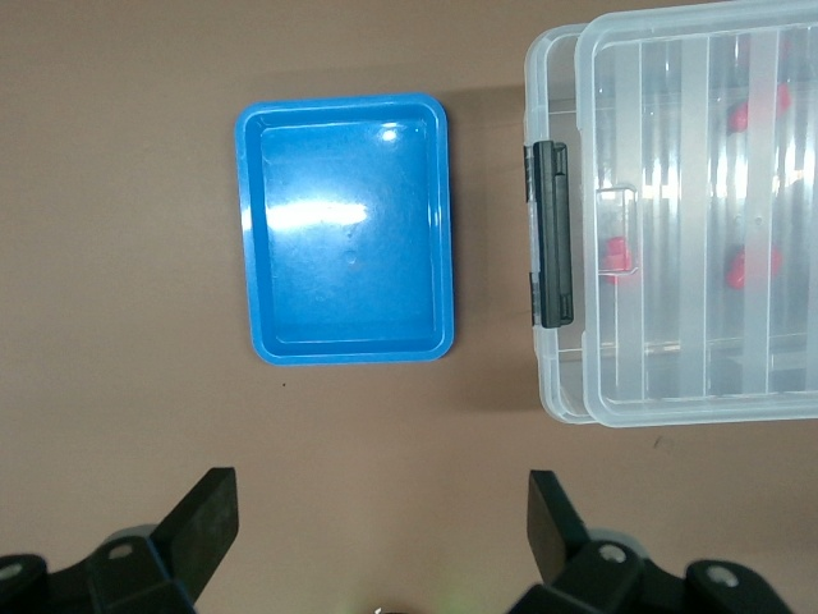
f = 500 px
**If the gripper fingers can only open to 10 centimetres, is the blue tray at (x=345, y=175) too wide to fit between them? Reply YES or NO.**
YES.

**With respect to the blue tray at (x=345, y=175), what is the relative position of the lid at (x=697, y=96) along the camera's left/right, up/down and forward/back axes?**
Right 35.3 centimetres / up 2.5 centimetres / back 18.2 centimetres.

